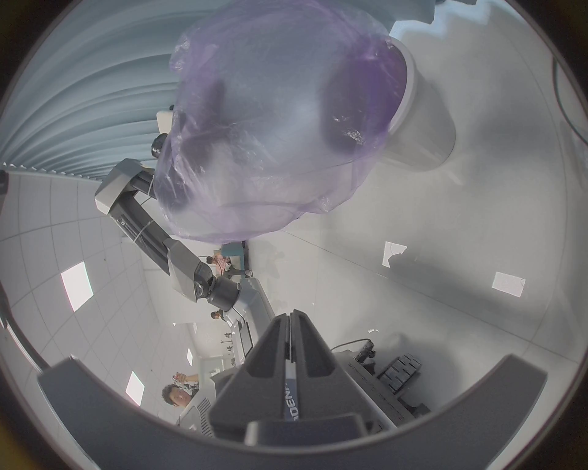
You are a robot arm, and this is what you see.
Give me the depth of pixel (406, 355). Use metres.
Roughly 0.302 m.

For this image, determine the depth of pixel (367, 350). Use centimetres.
Roughly 35.5 cm.

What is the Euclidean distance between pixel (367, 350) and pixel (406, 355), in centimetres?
Roughly 11.3 cm.

